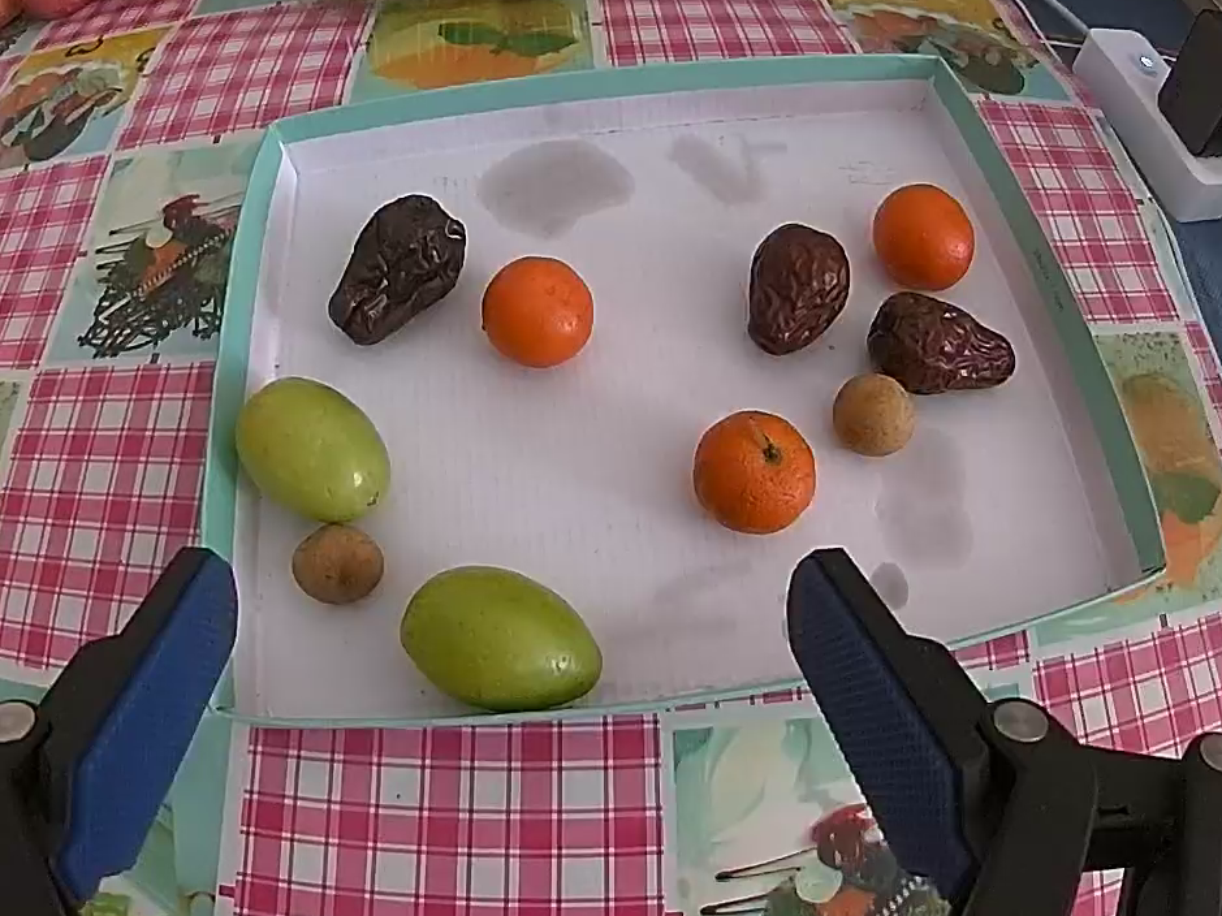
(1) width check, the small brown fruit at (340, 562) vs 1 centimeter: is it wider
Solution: Yes
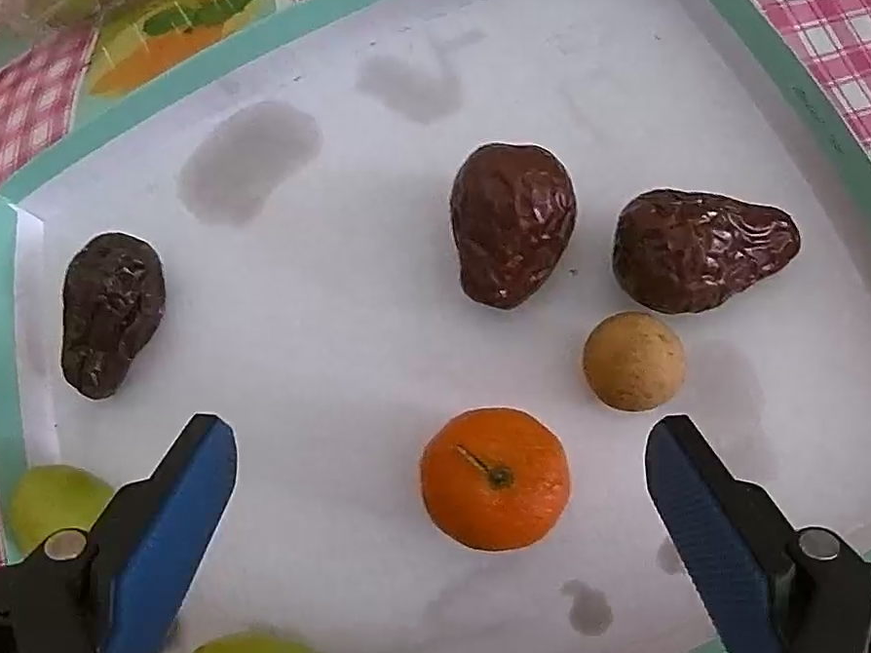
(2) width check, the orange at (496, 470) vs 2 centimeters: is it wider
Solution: Yes
